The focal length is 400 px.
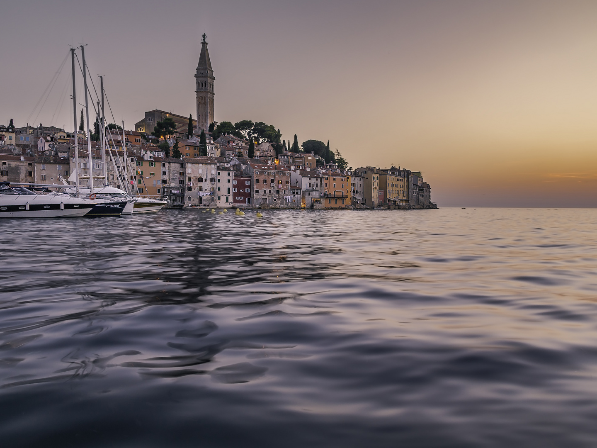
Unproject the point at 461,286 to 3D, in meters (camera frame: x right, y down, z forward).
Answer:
(2.62, 1.01, 6.29)

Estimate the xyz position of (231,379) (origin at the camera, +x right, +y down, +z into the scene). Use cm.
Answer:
(-44, 105, 270)

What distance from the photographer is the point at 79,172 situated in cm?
5641

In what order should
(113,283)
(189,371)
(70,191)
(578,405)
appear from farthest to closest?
(70,191), (113,283), (189,371), (578,405)

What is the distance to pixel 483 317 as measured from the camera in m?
4.38

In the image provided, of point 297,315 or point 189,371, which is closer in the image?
point 189,371

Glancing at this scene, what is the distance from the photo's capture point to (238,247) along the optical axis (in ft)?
40.7

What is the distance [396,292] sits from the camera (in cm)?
584

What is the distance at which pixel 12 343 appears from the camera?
140 inches

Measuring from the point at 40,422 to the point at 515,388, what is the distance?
110 inches

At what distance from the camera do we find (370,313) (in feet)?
15.0

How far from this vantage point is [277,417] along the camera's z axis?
2.19 meters

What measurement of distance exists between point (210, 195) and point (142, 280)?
66.3 meters

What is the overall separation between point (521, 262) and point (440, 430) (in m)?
8.75

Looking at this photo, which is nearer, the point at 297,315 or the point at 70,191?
the point at 297,315

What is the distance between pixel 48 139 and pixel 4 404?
94.6m

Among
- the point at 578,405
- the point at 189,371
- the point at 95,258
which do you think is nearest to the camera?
the point at 578,405

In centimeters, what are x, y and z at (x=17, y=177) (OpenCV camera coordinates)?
(-4163, -691, 6120)

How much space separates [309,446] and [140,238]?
14.5 meters

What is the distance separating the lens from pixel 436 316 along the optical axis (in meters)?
4.43

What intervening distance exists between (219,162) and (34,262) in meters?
69.3

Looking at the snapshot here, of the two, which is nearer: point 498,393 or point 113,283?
point 498,393

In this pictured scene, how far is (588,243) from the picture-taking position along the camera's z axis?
1504cm
